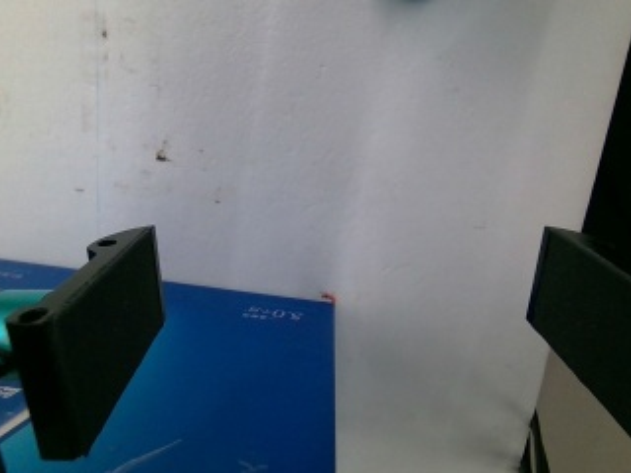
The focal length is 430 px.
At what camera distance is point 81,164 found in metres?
0.26

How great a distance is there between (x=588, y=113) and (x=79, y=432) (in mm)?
281

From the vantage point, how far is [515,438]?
291 mm

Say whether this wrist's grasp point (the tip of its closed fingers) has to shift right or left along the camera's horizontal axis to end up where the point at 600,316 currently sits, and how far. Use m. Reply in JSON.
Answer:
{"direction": "right", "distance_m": 0.047}

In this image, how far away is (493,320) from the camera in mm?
273

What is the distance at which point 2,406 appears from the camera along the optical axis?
128 mm

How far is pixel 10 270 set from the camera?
257mm

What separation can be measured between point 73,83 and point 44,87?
19 millimetres

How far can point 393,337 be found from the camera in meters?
0.28

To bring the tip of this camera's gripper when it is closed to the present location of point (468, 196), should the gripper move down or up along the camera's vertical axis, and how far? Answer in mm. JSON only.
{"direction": "up", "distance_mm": 32}

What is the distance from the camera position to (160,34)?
9.54 inches

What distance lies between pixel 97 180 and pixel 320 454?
0.693 feet

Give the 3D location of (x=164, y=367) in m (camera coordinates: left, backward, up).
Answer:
(0.064, -0.179, -0.055)

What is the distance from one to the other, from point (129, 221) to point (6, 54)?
11.9cm

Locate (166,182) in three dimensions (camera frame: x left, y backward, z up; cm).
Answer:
(9.1, -26.1, 3.3)

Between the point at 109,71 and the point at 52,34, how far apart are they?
0.04m

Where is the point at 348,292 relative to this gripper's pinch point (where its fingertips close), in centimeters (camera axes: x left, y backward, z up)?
(-1.3, -15.9, -2.8)

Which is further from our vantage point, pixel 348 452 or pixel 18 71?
pixel 348 452

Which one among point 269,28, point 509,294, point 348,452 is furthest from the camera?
point 348,452

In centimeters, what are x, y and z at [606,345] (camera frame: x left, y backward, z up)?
(-5.4, -8.0, -2.0)

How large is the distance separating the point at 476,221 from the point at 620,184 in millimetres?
171

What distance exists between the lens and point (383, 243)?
0.869 feet

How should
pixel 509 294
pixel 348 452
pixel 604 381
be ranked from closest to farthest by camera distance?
pixel 604 381
pixel 509 294
pixel 348 452

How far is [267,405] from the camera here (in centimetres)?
16.4

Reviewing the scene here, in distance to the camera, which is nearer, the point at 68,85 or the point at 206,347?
the point at 206,347

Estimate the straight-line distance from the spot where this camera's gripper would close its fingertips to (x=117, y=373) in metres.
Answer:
0.06

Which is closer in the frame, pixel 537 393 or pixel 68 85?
pixel 68 85
